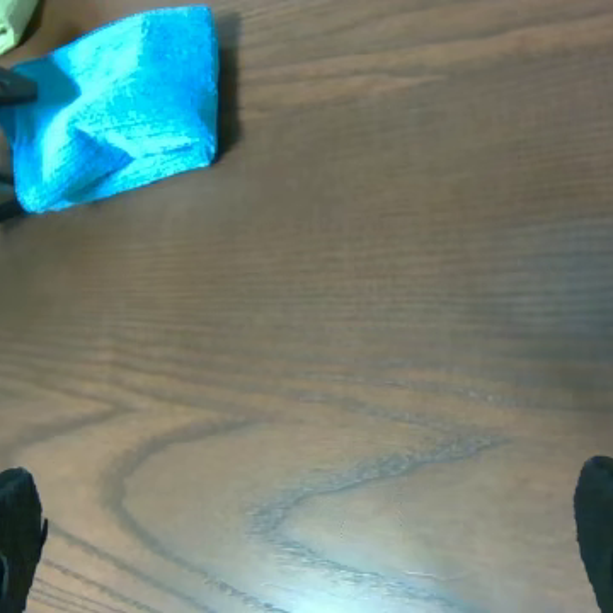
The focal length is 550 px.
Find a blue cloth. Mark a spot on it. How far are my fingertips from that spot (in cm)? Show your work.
Where the fingertips would meet: pixel (293, 507), depth ≈ 9.5 cm
Blue cloth: pixel (116, 128), depth ≈ 32.0 cm
Ahead = object depth - fingertip depth = 32.0 - 9.5 = 22.5 cm
Right of the fingertips ≈ -10.3 cm
Down from the fingertips ≈ -13.7 cm
Distance = √(ahead² + right² + down²) = √(22.5² + (-10.3)² + (-13.7)²) = 28.3 cm
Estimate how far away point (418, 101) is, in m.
0.282
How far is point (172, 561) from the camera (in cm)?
26.1
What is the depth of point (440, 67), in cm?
28.3
